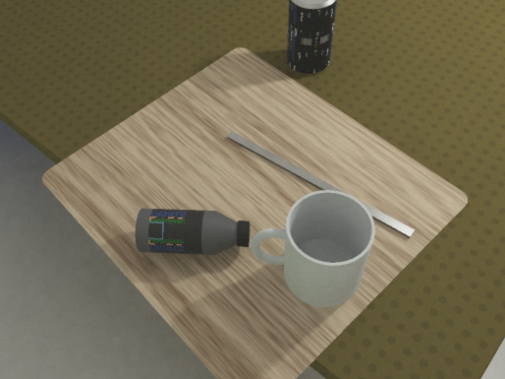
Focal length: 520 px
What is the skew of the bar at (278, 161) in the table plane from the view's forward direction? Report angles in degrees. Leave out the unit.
51
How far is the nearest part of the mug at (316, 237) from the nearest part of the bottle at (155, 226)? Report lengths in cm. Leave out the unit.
1.7
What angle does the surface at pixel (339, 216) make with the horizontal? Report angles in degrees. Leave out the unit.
90
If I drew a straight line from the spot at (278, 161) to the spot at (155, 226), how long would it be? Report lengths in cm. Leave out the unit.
19.4
